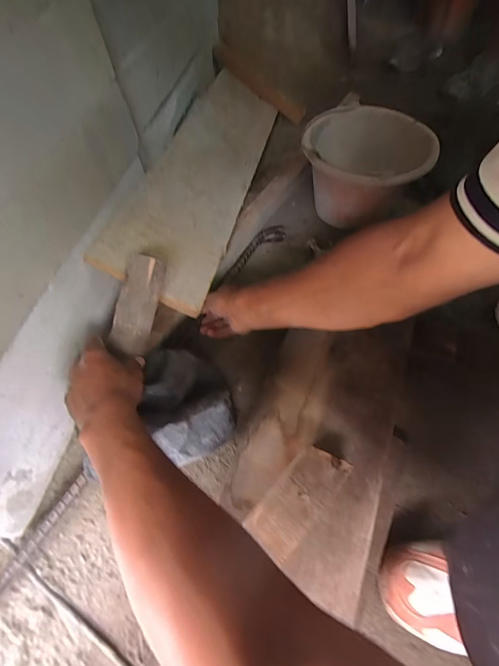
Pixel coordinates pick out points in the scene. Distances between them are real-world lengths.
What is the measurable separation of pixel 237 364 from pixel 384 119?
575mm

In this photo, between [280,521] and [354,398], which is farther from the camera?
[354,398]

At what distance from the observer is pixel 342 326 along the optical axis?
1.192 ft

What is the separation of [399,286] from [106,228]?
419mm

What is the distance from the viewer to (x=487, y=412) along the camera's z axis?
51.7 centimetres

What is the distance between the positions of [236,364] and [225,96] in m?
0.684

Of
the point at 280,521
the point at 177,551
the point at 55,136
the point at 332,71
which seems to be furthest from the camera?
the point at 332,71

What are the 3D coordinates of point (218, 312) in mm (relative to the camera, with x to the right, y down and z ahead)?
(-51, -33, 518)

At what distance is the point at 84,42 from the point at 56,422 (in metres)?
0.509

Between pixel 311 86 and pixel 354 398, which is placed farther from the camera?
pixel 311 86

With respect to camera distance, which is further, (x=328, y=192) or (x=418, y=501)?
(x=328, y=192)

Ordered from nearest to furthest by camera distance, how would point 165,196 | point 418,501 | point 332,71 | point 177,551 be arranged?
1. point 177,551
2. point 418,501
3. point 165,196
4. point 332,71

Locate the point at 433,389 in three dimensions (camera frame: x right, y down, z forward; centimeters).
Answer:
(30.6, 9.4, 53.3)

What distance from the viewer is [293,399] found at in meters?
0.452

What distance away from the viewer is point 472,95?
998mm

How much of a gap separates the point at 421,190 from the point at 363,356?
433 millimetres

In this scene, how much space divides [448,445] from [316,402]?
0.228m

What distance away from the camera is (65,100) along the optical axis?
0.400 m

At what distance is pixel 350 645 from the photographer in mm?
167

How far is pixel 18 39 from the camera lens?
0.328 metres

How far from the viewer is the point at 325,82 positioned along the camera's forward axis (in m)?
1.032

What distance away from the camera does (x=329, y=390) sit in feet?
1.513

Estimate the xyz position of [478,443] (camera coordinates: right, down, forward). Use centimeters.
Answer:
(35.2, 17.0, 49.2)
